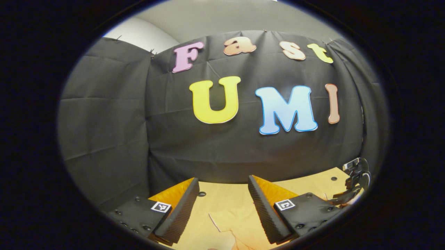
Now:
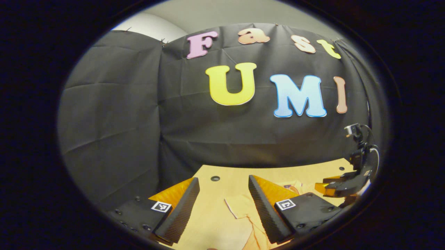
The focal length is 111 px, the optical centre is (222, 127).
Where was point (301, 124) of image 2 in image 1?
[289, 140]
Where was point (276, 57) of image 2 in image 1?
[263, 68]
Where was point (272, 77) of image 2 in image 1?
[257, 91]
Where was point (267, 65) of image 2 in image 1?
[252, 78]
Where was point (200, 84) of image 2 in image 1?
[184, 101]
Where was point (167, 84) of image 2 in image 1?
[154, 99]
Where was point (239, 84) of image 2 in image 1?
[222, 100]
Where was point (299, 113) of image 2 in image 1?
[287, 128]
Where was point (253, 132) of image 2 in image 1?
[237, 150]
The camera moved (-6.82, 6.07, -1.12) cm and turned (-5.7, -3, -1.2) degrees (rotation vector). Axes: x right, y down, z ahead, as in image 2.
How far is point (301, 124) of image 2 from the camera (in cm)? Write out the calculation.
Same point in image 1: (289, 140)
Lens distortion: too large to triangulate
Estimated depth ≈ 59.8 cm
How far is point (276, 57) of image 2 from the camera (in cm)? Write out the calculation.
Same point in image 1: (263, 68)
Lens distortion: too large to triangulate
Estimated depth ≈ 58.5 cm
